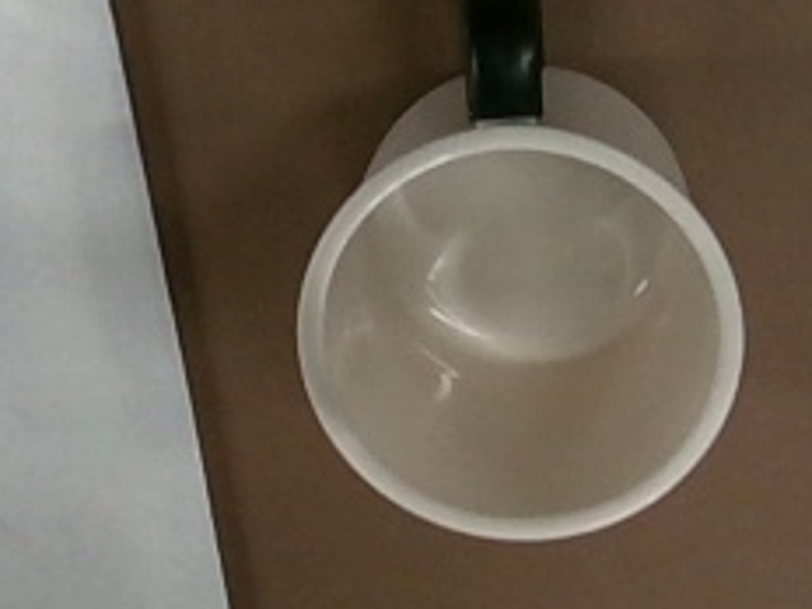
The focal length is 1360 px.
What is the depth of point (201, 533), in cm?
40.8
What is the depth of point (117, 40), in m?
0.364
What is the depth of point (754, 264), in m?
0.370
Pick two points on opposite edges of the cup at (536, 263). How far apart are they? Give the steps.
True size ≈ 9.0 cm
Endpoints: (369, 176), (741, 371)
Size in the image = sqrt((741 - 369)^2 + (371 - 176)^2) = 420 px
